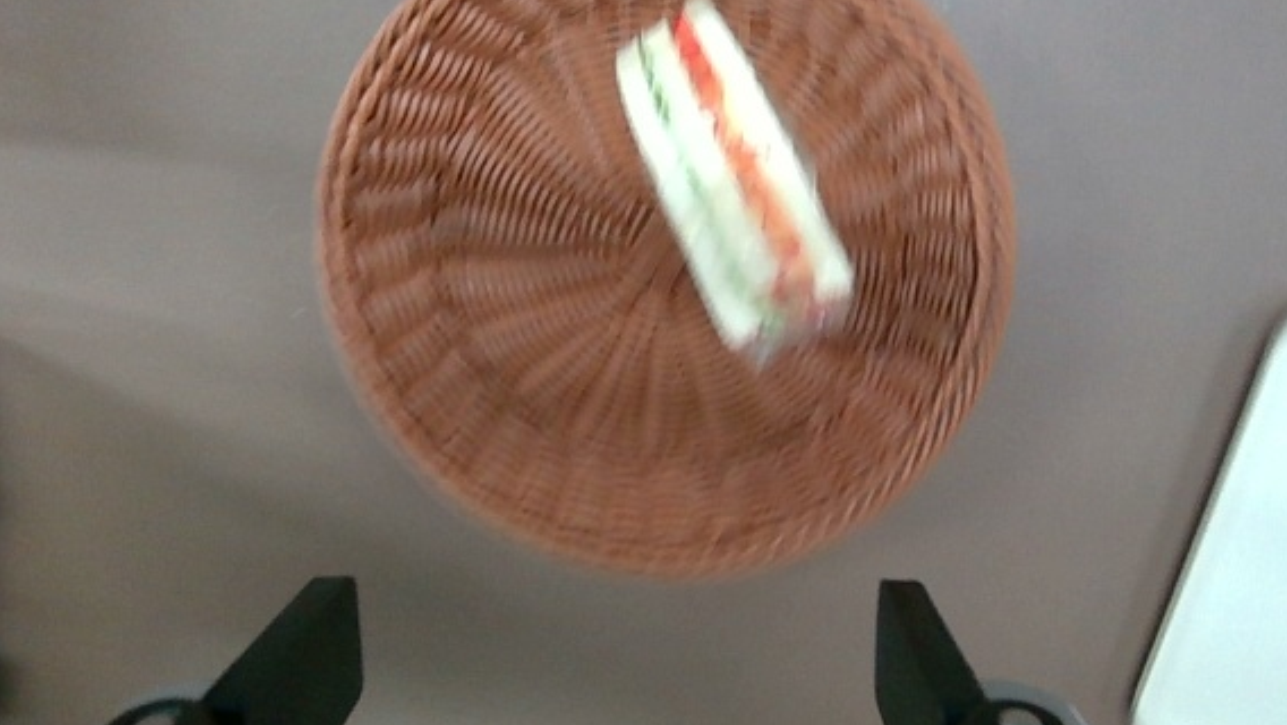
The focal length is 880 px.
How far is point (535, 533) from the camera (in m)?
0.41
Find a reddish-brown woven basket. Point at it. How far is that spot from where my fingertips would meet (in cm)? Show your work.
Where the fingertips would meet: pixel (625, 592), depth ~ 16.3 cm
Reddish-brown woven basket: pixel (526, 334), depth ~ 42.8 cm
Forward = object depth - fingertip depth = 42.8 - 16.3 = 26.5 cm
Right of the fingertips ~ -6.7 cm
Down from the fingertips ~ -4.1 cm
Straight-line distance = sqrt(forward**2 + right**2 + down**2) = sqrt(26.5**2 + (-6.7)**2 + (-4.1)**2) = 27.6 cm
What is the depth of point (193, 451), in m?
0.47
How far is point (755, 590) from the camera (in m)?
0.47
